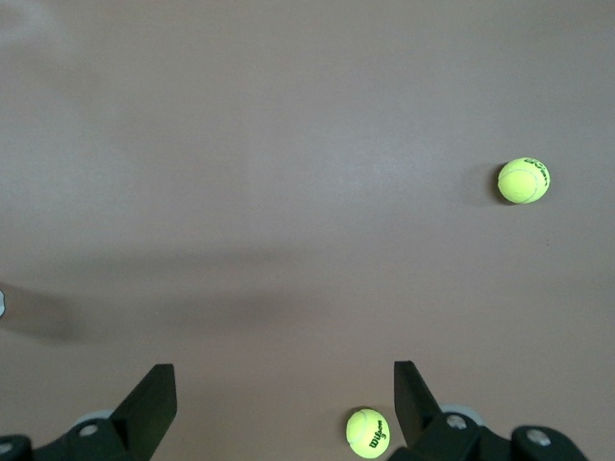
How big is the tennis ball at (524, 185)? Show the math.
True size ≈ 6.4 cm
Opposite edges: (524, 157), (524, 203)
Size in pixels = 203 − 157 = 46 px
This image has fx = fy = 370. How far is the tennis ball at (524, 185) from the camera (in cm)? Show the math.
Depth = focal length × true size ÷ size in pixels = 370 × 6.4 ÷ 46 = 51.5 cm
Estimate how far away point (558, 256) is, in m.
0.585
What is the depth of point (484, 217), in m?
0.581
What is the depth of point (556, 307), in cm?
59.3
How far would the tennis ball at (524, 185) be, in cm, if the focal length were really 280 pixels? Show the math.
Depth = focal length × true size ÷ size in pixels = 280 × 6.4 ÷ 46 = 39.0 cm
